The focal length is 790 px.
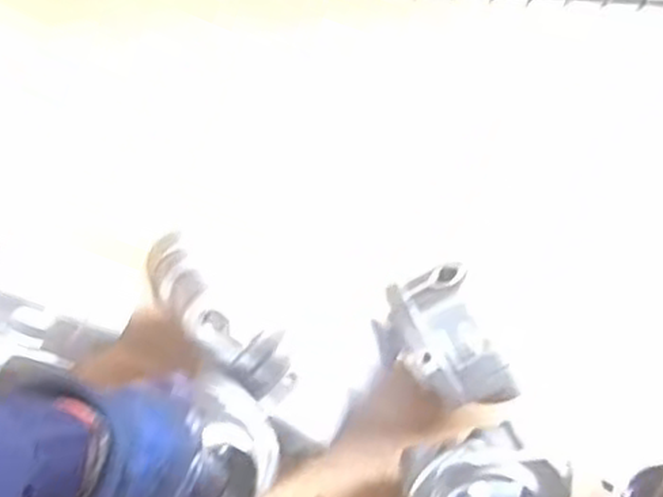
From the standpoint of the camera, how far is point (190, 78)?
1.18 m

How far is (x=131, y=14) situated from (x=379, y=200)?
0.45m

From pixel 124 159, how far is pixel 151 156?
0.151ft

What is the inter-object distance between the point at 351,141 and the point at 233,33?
23.6 cm

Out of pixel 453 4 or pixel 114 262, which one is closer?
pixel 114 262

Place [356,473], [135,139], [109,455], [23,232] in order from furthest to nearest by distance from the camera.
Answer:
[135,139] → [23,232] → [356,473] → [109,455]

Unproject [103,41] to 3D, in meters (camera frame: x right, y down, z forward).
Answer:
(-0.327, -0.296, 1.122)

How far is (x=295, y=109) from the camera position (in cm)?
121.6

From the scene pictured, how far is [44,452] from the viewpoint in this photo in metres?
0.34

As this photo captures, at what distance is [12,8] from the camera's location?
1059mm

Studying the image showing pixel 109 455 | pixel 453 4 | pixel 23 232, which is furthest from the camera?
pixel 453 4

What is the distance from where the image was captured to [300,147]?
1.23 metres

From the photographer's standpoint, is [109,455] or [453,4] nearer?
[109,455]

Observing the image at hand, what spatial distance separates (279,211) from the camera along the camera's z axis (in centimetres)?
113.4

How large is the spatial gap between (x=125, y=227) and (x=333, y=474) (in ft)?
1.57

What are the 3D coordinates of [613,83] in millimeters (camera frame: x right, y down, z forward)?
(399, -235, 1187)

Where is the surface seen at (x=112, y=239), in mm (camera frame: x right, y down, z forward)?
(-270, -11, 954)

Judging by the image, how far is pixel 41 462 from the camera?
34.1 centimetres

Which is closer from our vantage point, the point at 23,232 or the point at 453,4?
the point at 23,232

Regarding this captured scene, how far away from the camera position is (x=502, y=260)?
1142 mm

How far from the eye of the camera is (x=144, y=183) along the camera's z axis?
103.7cm

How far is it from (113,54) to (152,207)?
0.27 metres

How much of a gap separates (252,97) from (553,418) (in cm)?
63.2
